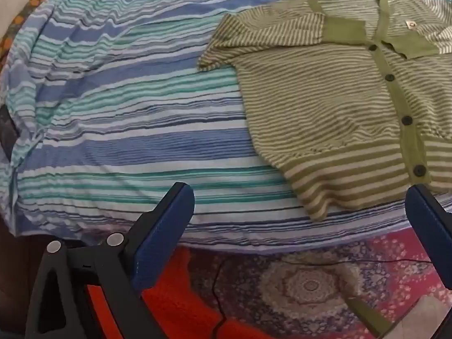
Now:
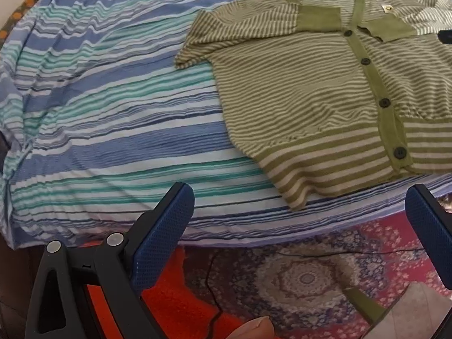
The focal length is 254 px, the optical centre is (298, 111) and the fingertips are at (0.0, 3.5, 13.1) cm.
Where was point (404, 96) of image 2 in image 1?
[425, 115]
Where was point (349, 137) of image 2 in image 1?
[372, 152]
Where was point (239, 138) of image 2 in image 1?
[263, 147]
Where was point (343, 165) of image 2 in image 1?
[365, 180]
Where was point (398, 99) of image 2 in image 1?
[420, 117]
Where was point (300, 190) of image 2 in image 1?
[322, 202]
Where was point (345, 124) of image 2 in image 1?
[369, 140]
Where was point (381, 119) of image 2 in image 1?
[403, 136]
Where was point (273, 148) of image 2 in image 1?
[298, 159]
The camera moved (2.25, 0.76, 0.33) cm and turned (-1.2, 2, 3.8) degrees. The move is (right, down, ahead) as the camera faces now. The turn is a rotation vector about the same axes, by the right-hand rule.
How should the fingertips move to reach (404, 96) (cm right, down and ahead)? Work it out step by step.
In image 1: (425, 115)
Lens distortion: too large to triangulate
Depth: about 33.5 cm
Right of the camera: about 14.8 cm
Down from the camera: about -2.2 cm
From the fingertips = (right, down, depth) - fingertips = (14.8, -2.2, 33.5) - (0.0, 3.5, 13.1) = (14.8, -5.7, 20.4) cm
Would closing now pinch that exact spot? no
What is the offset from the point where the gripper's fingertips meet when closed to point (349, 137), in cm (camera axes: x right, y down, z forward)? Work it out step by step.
In image 1: (372, 152)
Lens distortion: too large to triangulate
Depth: about 30.6 cm
Right of the camera = (x - centre x) * depth / focal length = (349 - 298) * 30.6 / 254 = 6.1 cm
Down from the camera = (y - centre y) * depth / focal length = (137 - 111) * 30.6 / 254 = 3.1 cm
From the fingertips = (right, down, depth) - fingertips = (6.1, 3.1, 30.6) - (0.0, 3.5, 13.1) = (6.1, -0.4, 17.5) cm
Would closing now pinch that exact spot? no
